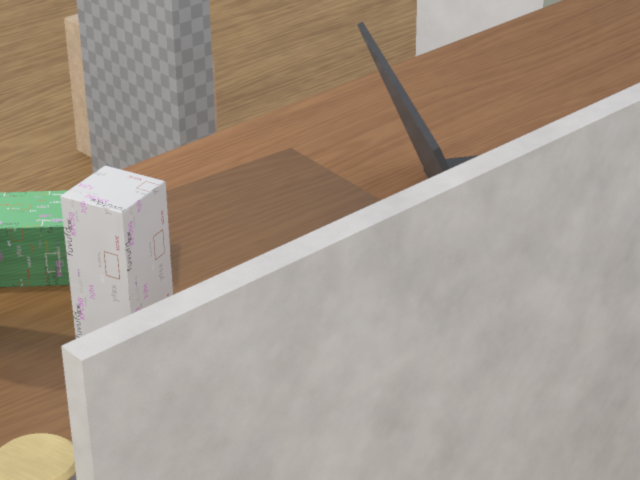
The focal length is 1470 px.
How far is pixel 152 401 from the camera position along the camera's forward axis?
0.860 meters

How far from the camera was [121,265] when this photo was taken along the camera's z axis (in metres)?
1.360

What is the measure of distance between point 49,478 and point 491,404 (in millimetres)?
356

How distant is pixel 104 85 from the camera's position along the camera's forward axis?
118.07 inches

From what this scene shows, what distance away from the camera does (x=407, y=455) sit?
1063 mm

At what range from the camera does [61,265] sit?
161.9cm

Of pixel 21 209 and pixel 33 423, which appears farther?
pixel 21 209

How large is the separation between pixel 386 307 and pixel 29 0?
12.000ft

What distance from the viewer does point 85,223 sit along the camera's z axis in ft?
4.458

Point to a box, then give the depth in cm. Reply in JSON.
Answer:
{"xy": [116, 246], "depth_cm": 135.2}

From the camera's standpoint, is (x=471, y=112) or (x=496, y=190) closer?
(x=496, y=190)

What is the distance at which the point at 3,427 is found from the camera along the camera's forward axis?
140.8 cm

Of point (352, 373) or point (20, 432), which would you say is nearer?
point (352, 373)

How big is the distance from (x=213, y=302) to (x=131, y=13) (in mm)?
2045

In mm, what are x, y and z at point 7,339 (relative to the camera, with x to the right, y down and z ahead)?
(-327, 104, 1540)

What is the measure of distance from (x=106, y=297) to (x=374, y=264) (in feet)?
1.629

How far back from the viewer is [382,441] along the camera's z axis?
3.397 ft

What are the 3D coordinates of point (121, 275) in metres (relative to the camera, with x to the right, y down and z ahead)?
(-0.184, 0.033, 1.366)
